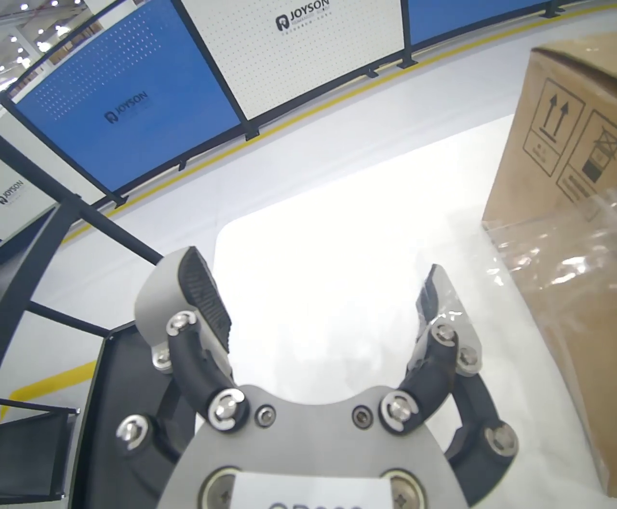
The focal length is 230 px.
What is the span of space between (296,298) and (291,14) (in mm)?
2115

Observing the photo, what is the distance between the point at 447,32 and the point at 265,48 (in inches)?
60.37

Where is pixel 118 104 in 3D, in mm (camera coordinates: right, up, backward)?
(-1459, 1116, -1596)

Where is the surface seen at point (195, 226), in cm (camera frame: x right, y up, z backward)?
(-79.2, 19.0, -152.2)

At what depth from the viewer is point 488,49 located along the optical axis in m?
1.634

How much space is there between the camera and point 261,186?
60.35 inches

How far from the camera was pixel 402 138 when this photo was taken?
1.342 metres

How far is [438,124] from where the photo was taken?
130.9 cm

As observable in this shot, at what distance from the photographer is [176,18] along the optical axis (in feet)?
4.412

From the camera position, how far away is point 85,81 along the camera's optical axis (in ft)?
4.686

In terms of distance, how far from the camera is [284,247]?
12.65 inches

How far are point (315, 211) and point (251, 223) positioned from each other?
4.30 inches

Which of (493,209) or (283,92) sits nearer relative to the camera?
(493,209)

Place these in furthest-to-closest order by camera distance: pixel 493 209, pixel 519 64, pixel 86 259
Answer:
pixel 86 259
pixel 519 64
pixel 493 209

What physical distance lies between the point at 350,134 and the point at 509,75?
1.109 meters

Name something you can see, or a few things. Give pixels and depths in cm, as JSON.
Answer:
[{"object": "box", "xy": [554, 143], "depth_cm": 12.2}, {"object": "table", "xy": [337, 217], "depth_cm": 31.9}]

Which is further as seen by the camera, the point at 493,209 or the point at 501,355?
the point at 493,209

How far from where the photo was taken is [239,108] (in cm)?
185.4
